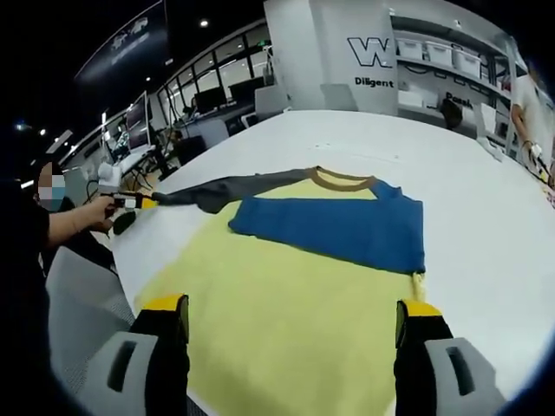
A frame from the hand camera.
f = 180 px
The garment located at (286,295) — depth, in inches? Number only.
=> 7.8
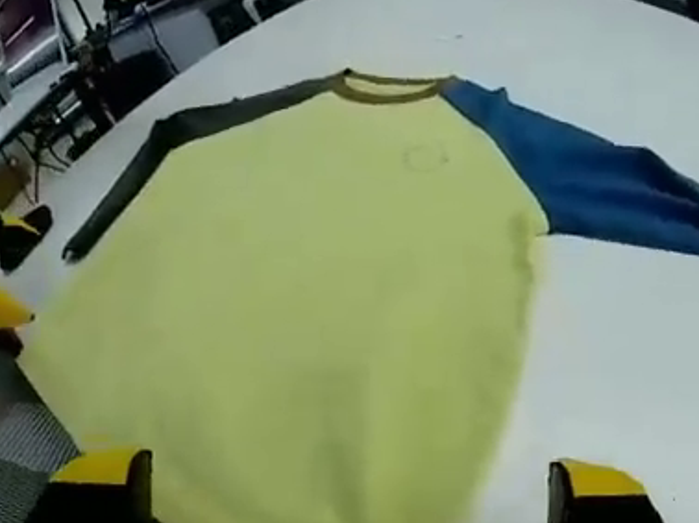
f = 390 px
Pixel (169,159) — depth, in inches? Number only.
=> 15.2
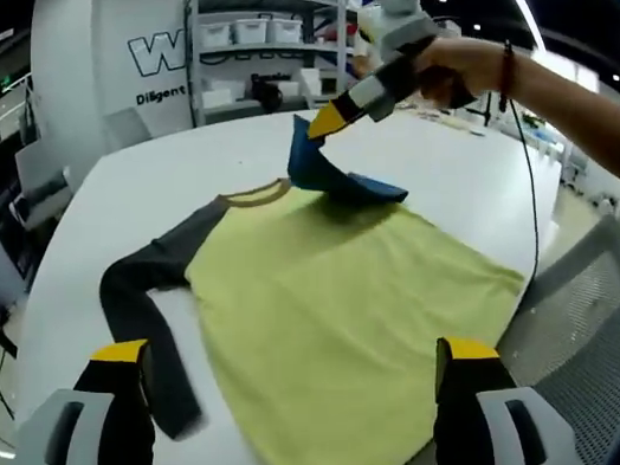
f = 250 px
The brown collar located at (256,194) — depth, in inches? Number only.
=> 17.0
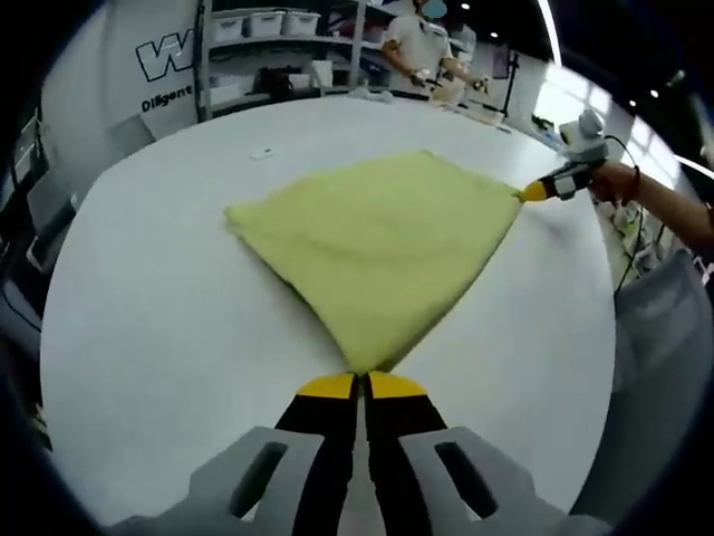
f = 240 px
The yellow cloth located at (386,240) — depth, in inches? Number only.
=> 8.0
